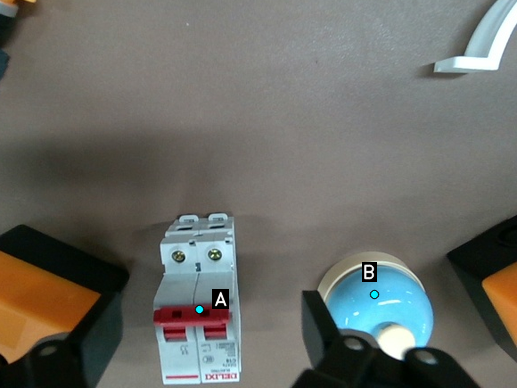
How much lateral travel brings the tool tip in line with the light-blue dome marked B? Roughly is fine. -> right: 0.09m
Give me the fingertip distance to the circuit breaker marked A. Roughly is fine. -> 0.02m
